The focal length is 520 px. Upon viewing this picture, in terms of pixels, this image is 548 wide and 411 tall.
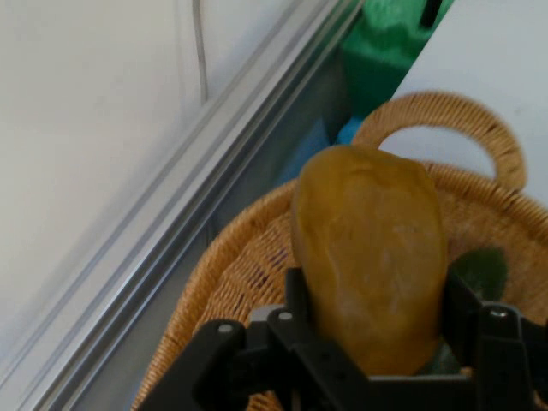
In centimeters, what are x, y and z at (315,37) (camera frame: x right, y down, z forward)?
(4.6, -18.9, 58.7)

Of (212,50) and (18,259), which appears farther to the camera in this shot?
(212,50)

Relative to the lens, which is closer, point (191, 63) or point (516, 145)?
point (516, 145)

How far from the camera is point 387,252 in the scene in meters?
0.153

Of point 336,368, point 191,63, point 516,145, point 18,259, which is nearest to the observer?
point 336,368

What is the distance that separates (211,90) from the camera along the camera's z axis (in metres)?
0.564

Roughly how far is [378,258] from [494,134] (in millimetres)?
189

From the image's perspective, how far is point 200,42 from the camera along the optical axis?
1.738 feet

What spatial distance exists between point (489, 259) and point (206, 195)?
27.3 cm

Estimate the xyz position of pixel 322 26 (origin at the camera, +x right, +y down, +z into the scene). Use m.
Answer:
(0.054, -0.203, 0.592)

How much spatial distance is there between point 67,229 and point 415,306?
0.407 metres

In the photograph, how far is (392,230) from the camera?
0.155 meters

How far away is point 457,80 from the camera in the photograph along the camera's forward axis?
1.606ft

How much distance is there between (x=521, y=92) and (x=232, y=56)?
0.965 feet

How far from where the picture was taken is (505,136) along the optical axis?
0.994 ft

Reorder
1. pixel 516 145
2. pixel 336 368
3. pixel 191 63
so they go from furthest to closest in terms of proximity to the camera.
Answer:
pixel 191 63 > pixel 516 145 > pixel 336 368

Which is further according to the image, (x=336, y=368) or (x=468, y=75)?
(x=468, y=75)

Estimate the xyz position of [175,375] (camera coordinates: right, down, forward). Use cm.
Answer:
(-2.1, 3.6, 11.1)

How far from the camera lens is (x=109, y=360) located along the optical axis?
0.472m

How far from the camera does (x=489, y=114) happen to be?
0.997ft

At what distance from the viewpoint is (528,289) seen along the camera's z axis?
33.2cm

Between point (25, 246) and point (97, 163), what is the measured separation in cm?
9.5

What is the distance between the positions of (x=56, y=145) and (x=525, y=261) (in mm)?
371
